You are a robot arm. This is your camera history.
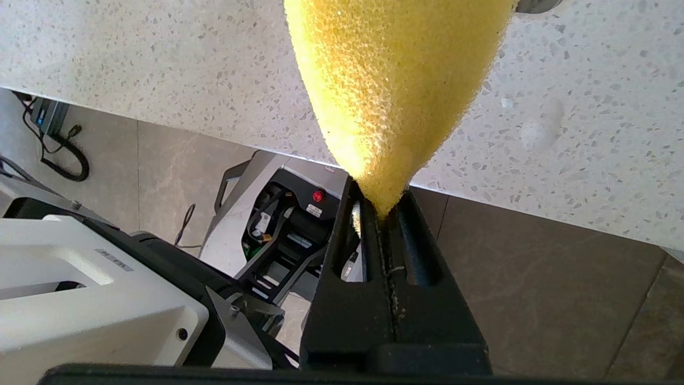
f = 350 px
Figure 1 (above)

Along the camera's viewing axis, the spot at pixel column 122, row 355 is 255 mm out.
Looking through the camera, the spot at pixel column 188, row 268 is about 415 mm away.
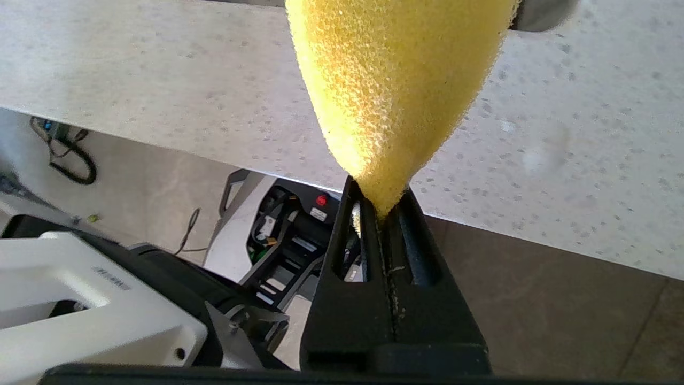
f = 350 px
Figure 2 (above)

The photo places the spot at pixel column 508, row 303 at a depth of 1025 mm.
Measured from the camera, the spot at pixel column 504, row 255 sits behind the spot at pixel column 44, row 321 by 781 mm.
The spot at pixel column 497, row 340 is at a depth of 1052 mm.
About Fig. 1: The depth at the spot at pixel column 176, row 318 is 304 mm.
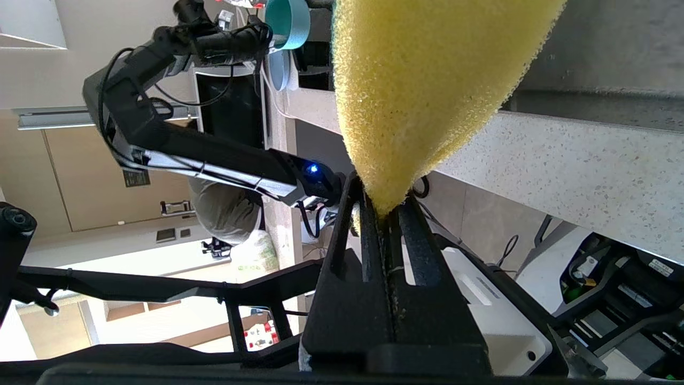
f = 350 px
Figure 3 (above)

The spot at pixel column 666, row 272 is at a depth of 802 mm.
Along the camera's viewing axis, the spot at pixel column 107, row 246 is 3057 mm out.
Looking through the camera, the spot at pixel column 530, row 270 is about 1101 mm away.
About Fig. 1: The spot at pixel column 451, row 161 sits 212 mm from the camera.
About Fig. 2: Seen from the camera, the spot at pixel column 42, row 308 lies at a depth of 297 mm.
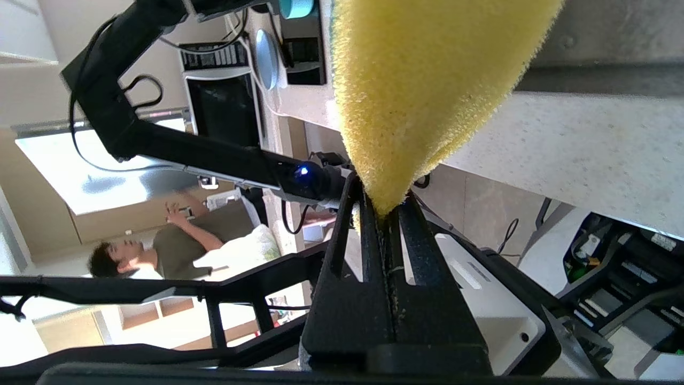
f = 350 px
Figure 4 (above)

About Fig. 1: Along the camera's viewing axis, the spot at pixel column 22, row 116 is 1499 mm out.
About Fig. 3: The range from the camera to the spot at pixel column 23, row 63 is 1366 mm.
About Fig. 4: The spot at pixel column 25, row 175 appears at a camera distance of 2720 mm.
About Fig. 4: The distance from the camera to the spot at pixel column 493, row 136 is 394 mm.
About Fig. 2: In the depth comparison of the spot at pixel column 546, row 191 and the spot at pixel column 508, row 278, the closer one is the spot at pixel column 546, row 191.
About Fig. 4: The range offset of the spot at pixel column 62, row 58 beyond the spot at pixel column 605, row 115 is 1139 mm.
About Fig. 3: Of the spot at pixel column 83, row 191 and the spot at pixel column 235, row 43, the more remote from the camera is the spot at pixel column 83, row 191.
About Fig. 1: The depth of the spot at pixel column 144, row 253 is 362 mm.
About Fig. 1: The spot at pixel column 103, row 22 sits 250 mm from the camera.
